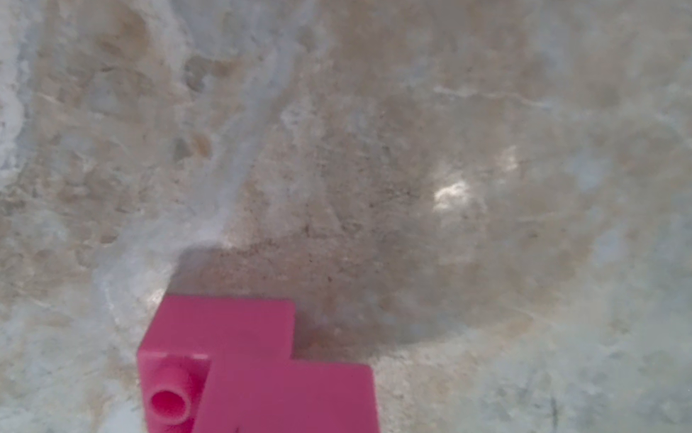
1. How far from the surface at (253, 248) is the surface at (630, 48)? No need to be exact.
82 millimetres
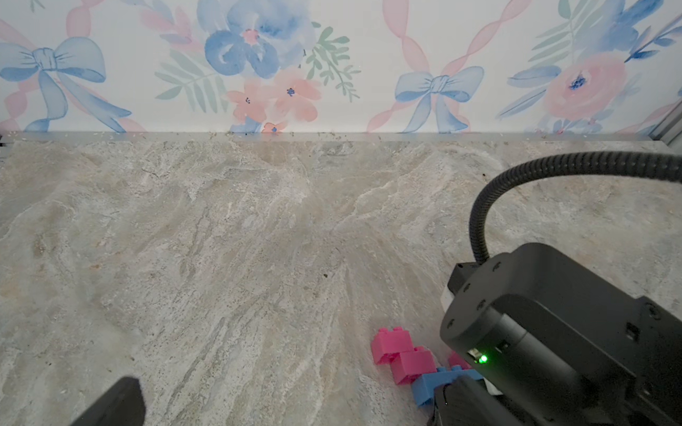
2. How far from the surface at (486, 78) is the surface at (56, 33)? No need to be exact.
621 millimetres
